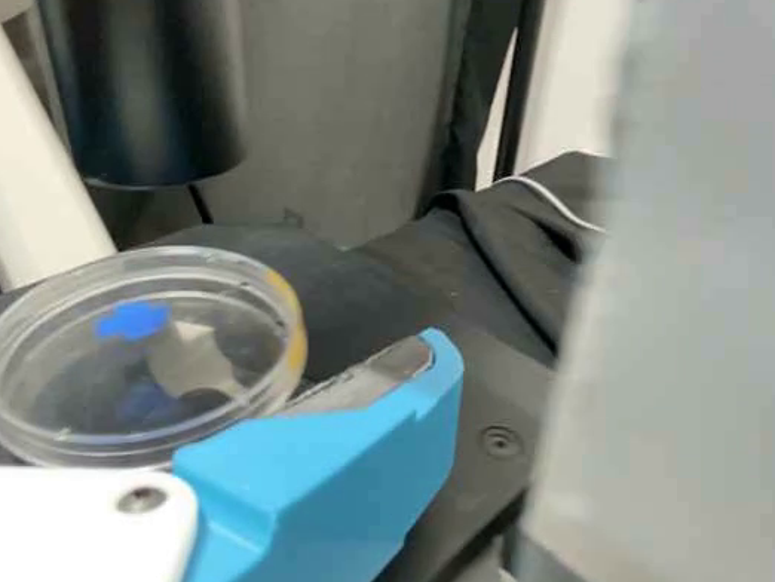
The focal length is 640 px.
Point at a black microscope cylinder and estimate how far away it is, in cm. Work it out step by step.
Location: (135, 42)
Endpoints: (48, 51), (239, 40)
Span in pixels = sqrt((239 - 48)^2 + (51 - 40)^2) = 191 px
True span ≈ 4.2 cm
Distance from the camera = focal length * true span / span in pixels = 640 * 4.2 / 191 = 14.1 cm
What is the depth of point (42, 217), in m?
0.279
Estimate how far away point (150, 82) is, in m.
0.145
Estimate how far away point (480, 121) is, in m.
1.005
